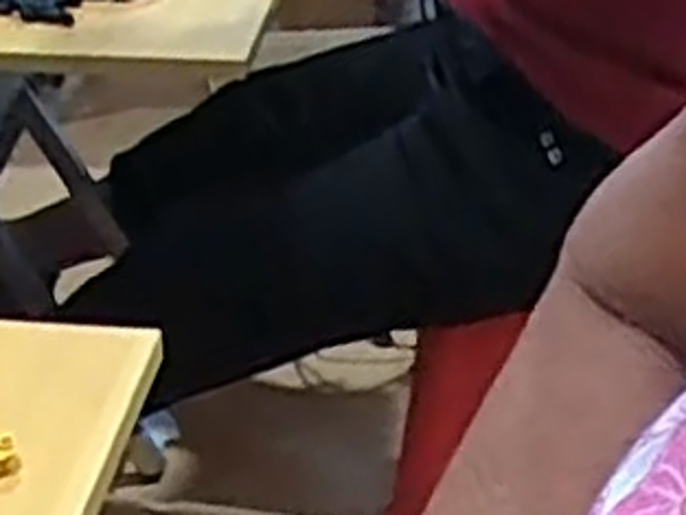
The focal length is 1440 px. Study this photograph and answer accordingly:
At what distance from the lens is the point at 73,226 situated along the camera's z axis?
60.64 inches

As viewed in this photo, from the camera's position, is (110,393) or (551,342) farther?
(110,393)

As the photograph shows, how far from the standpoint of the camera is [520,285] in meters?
1.185

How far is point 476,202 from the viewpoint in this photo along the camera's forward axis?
1.184 m

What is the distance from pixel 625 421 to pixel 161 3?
88.1 centimetres

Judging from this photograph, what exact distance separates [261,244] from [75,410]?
0.591m

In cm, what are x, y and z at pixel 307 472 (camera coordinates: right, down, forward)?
(-3.7, 22.2, 148.9)

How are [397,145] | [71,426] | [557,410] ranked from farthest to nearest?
[397,145] > [71,426] > [557,410]

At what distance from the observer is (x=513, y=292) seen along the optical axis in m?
1.186

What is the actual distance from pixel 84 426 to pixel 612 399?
29.7 cm

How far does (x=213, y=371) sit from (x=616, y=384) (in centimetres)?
87.0

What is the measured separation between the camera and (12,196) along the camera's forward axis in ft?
6.243

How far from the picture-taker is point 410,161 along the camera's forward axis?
3.861 feet

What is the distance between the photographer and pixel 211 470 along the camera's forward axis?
1.459 m

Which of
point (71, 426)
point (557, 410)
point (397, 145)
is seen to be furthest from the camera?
point (397, 145)

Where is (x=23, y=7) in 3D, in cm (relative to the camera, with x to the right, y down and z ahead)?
(-24.2, -18.9, 107.7)

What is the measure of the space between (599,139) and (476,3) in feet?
0.497

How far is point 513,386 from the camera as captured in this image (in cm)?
35.6

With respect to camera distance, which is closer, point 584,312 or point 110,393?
point 584,312

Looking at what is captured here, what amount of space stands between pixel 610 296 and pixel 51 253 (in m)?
1.227

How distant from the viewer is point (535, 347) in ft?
1.185

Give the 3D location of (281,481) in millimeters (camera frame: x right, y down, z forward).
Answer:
(-64, 230, 1481)

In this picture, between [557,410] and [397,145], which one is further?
[397,145]
